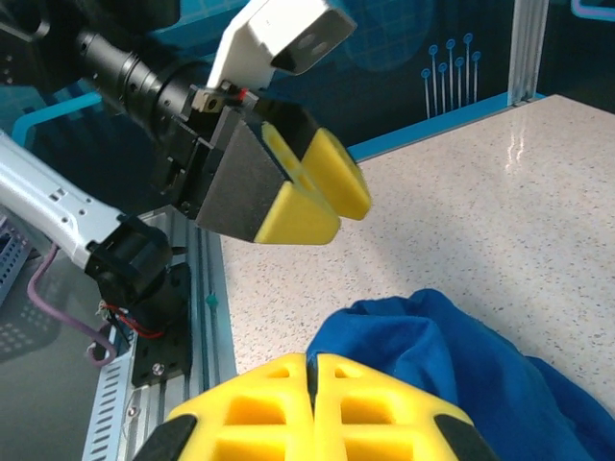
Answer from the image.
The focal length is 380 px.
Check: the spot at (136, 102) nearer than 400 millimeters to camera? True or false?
true
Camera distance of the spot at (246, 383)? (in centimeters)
7.5 centimeters
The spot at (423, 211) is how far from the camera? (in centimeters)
55.8 centimeters
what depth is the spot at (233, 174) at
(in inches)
6.8 inches
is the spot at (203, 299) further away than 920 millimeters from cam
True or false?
false
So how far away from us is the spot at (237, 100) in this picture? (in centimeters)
20.1 centimeters
